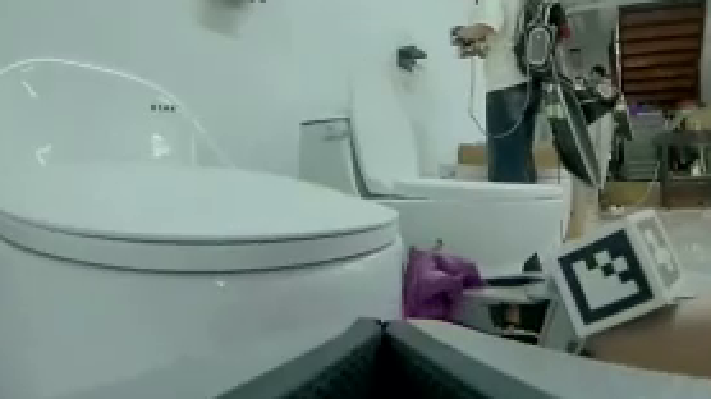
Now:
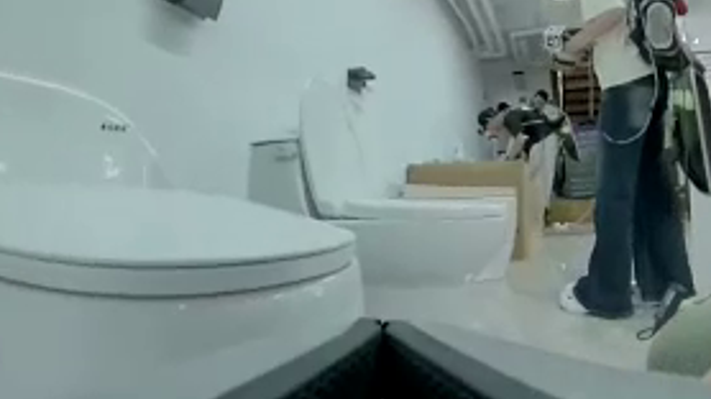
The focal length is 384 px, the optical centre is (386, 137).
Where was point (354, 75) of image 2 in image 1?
[404, 54]
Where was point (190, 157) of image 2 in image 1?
[242, 136]
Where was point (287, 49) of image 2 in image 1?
[336, 29]
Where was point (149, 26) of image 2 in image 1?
[198, 9]
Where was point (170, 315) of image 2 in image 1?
[208, 291]
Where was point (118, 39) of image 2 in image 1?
[169, 23]
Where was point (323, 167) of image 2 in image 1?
[373, 146]
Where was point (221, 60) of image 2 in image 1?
[270, 40]
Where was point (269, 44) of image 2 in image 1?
[318, 24]
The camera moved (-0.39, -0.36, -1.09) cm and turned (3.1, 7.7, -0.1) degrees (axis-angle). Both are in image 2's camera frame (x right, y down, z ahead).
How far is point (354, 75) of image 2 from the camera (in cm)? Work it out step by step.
Match in image 1: (404, 54)
Lens distortion: small
Corrected for the turn = (404, 54) rotated by (-3.1, -7.7, 0.1) degrees = (352, 75)
Shift in x = 352 - 354 = -2 px, too small to triangulate
Depth by eye: about 206.8 cm
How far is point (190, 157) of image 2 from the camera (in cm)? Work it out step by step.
Match in image 1: (242, 136)
Lens distortion: too large to triangulate
Depth by eye: about 109.1 cm
